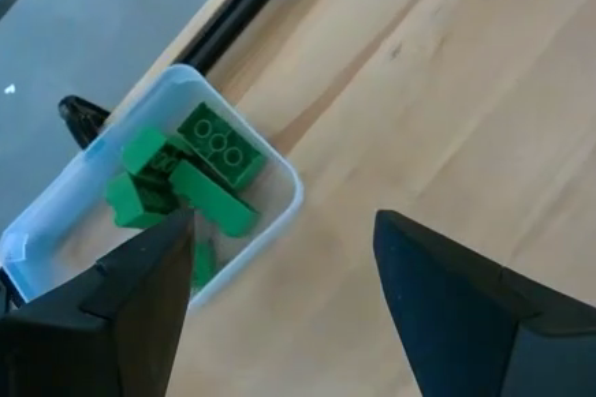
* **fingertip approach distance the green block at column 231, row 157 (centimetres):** 20
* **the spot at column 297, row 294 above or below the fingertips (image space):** below
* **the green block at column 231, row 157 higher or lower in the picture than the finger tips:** higher
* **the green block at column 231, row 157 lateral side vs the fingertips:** left
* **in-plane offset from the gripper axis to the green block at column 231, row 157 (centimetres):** left 3, down 5
